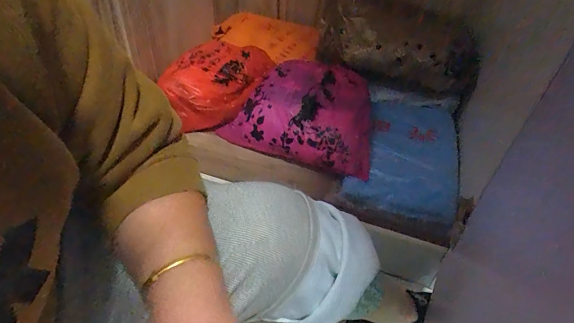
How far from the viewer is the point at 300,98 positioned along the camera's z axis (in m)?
0.760

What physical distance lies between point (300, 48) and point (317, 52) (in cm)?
5.3

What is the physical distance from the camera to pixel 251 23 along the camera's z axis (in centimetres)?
105.5

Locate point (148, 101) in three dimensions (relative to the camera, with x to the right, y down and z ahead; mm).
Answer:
(-115, -50, 300)

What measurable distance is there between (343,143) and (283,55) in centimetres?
40.2

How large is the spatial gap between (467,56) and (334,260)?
57.1 cm

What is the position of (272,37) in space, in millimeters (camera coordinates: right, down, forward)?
(-43, -357, 1039)

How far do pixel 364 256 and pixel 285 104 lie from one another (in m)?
0.418

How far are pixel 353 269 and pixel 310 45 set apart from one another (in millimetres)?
673

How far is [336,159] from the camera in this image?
28.62 inches

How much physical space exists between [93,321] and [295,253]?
18.9 centimetres

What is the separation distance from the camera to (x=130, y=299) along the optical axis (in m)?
0.320

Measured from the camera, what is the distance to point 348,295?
44.5 cm

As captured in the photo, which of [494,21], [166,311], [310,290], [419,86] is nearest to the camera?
[166,311]

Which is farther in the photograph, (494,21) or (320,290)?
(494,21)

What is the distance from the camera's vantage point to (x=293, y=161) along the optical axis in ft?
2.553

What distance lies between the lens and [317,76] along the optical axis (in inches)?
32.37

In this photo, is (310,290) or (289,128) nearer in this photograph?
(310,290)

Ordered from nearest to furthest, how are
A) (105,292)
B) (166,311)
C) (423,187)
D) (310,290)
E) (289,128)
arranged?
1. (166,311)
2. (105,292)
3. (310,290)
4. (423,187)
5. (289,128)

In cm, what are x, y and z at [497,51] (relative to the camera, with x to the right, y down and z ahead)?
(40.1, -21.0, 68.6)

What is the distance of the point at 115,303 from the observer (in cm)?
31.8

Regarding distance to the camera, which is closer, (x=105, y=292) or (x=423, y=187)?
(x=105, y=292)

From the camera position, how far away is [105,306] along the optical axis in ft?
1.038
